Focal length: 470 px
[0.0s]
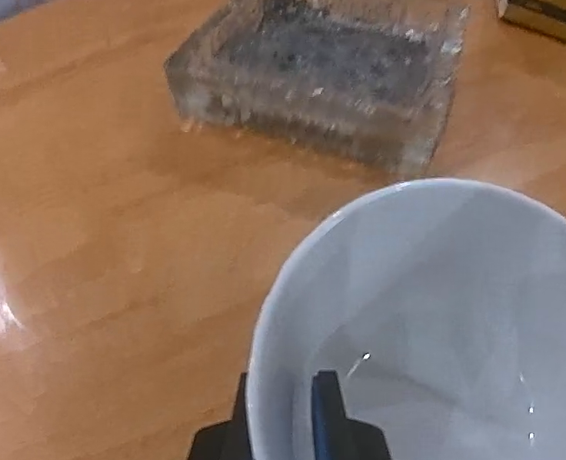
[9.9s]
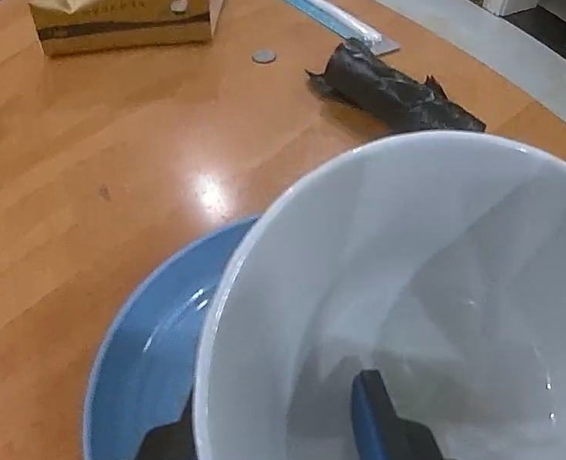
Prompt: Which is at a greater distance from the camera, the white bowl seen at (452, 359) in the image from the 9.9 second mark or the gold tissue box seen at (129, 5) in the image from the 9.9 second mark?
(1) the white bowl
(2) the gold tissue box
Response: 2

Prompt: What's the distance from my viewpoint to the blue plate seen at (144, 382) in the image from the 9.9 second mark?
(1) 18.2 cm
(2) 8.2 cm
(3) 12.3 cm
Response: 1

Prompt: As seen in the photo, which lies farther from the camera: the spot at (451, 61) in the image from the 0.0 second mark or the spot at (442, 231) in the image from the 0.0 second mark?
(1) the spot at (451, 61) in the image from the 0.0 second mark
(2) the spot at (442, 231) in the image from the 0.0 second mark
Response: 1

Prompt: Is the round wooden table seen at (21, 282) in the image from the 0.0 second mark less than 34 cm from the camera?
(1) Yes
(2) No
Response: 1

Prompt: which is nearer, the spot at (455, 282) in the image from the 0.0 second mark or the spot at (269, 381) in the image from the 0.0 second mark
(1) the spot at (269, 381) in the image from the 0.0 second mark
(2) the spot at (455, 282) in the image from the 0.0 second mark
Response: 1

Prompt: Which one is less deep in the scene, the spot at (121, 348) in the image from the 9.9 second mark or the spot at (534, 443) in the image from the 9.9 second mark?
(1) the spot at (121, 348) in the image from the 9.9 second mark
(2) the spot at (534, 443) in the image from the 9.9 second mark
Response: 2

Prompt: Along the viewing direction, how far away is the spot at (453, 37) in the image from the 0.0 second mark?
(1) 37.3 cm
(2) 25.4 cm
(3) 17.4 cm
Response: 2

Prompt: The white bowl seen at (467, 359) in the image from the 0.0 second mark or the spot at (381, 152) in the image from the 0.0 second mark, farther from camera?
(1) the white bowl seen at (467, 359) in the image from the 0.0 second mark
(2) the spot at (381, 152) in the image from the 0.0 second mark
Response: 2

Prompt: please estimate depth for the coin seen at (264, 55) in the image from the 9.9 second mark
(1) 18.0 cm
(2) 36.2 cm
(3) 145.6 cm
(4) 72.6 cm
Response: 2

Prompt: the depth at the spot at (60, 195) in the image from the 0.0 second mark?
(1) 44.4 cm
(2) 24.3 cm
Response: 2

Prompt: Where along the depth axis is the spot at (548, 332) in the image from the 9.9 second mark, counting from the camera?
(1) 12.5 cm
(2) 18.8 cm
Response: 1

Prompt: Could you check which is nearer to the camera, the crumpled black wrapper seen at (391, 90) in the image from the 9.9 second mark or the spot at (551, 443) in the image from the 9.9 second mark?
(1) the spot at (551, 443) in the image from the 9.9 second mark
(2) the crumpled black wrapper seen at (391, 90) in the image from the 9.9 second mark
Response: 1

